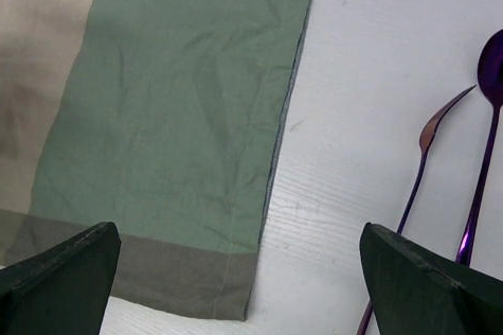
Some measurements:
Fingertips to the purple spoon @ (495, 133): how far, in cm? 25.2 centimetres in a straight line.
